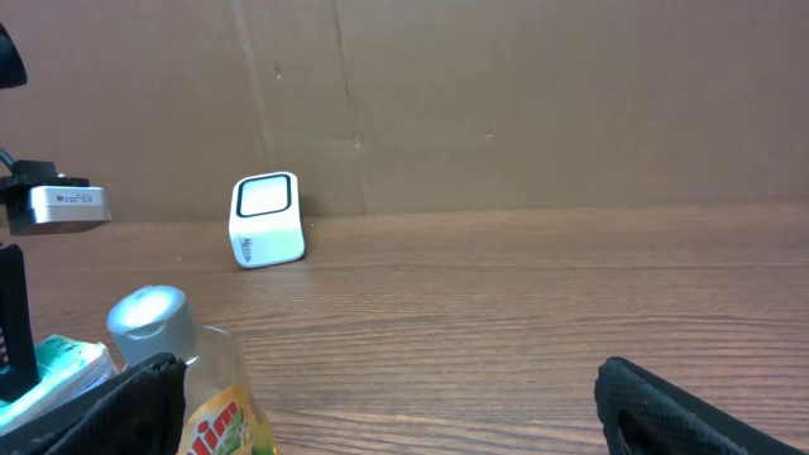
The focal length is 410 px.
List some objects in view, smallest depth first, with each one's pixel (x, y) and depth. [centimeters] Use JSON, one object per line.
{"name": "clear plastic bottle", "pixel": [221, 416], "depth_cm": 20.6}
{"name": "white digital timer", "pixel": [266, 226], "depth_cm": 51.6}

